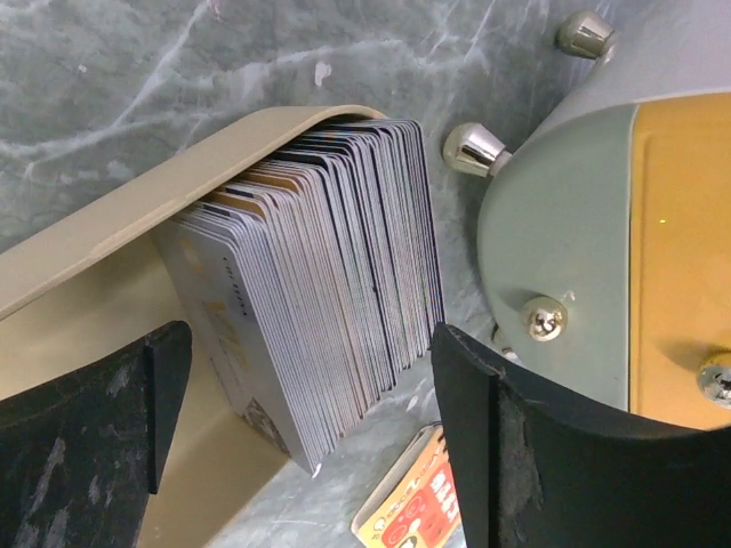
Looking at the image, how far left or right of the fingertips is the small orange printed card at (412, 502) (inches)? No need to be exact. I'd say 2in right.
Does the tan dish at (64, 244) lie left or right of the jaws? Left, that's it.
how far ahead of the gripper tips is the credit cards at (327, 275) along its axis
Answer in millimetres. 6mm.
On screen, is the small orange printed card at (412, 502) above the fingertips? No.
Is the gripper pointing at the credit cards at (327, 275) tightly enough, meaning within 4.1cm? yes
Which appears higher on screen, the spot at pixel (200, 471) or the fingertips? The fingertips are higher in the camera image.
